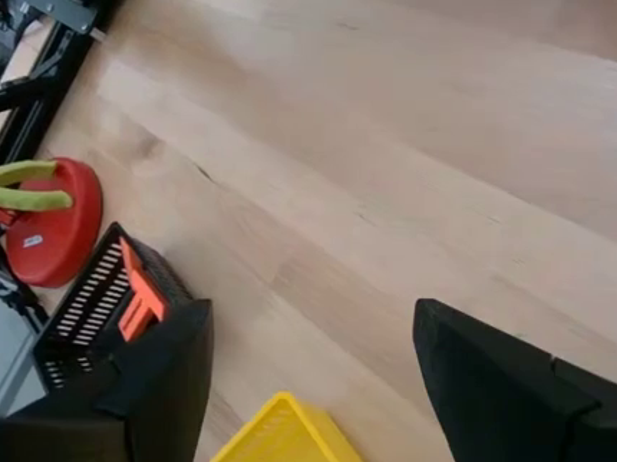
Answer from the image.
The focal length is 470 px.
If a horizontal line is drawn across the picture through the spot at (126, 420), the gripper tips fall above it.
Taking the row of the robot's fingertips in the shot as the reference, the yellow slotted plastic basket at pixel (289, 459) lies below it.
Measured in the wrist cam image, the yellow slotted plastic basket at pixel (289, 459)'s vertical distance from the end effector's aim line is 0.196m down.
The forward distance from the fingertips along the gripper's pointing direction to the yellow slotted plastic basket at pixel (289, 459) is 0.150m.
